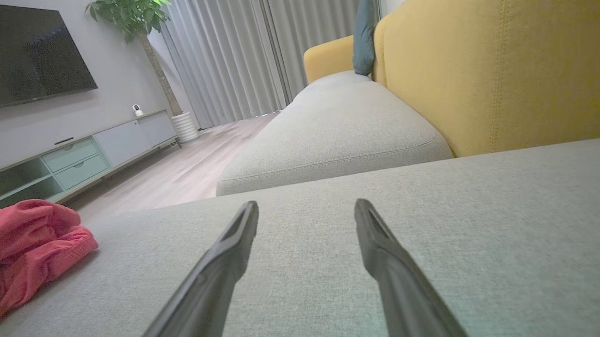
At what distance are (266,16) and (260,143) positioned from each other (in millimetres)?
3280

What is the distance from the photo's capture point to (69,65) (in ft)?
7.225

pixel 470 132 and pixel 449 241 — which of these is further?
pixel 470 132

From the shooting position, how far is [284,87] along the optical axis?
11.859ft

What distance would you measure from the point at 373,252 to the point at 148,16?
11.984ft

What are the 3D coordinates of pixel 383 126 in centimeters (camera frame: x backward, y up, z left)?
(-55.0, 9.6, -18.9)

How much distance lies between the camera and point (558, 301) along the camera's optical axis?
112 mm

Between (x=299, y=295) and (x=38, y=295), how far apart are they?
31.7 cm

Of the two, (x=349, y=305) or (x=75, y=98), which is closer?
(x=349, y=305)

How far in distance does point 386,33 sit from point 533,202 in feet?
4.106

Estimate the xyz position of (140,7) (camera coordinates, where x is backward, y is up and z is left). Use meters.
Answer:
(-2.775, 1.824, 1.793)

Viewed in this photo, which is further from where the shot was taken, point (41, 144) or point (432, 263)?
point (41, 144)

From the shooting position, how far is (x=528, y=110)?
36.1 cm

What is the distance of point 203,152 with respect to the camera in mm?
2513

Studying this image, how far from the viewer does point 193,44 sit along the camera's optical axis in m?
3.596

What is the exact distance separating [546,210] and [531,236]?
0.125ft

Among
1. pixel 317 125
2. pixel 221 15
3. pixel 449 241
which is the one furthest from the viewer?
pixel 221 15

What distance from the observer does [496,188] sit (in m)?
0.216

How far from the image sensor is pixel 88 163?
1.948 m

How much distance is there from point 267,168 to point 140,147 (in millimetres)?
2468

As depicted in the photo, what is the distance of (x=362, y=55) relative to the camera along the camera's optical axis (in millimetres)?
1618

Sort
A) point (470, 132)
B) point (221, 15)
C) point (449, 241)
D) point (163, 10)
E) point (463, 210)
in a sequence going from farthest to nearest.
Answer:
point (221, 15) > point (163, 10) > point (470, 132) > point (463, 210) > point (449, 241)

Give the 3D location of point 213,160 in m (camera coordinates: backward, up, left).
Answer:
(-2.074, 0.063, 0.743)
